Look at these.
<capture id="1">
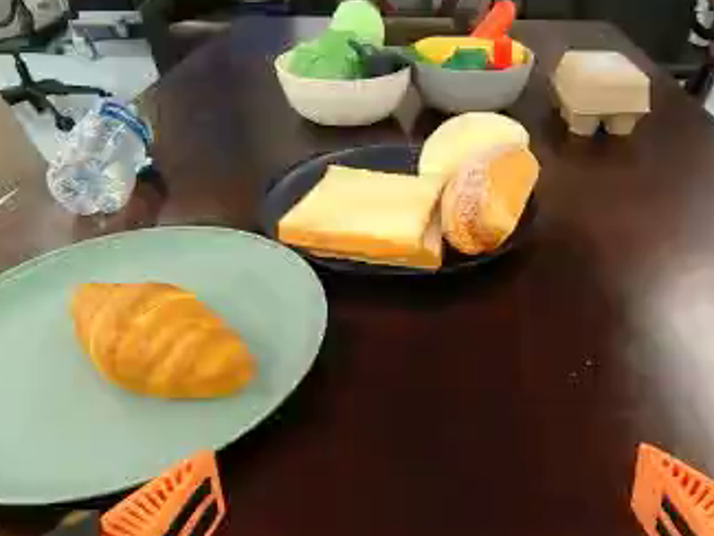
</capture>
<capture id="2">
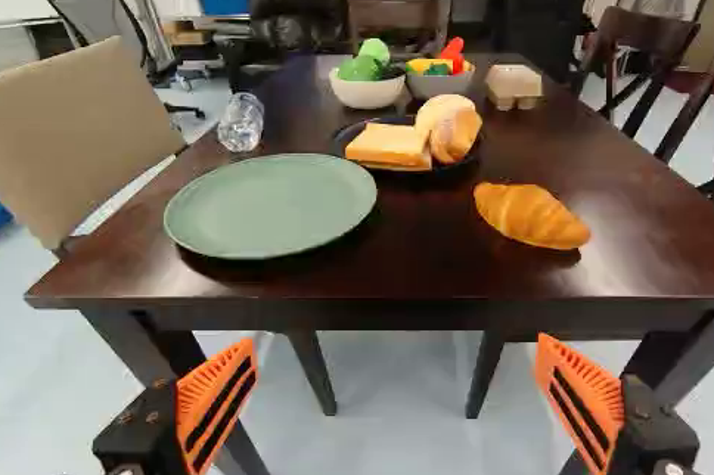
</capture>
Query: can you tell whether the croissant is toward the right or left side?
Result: right
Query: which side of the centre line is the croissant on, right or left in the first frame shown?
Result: left
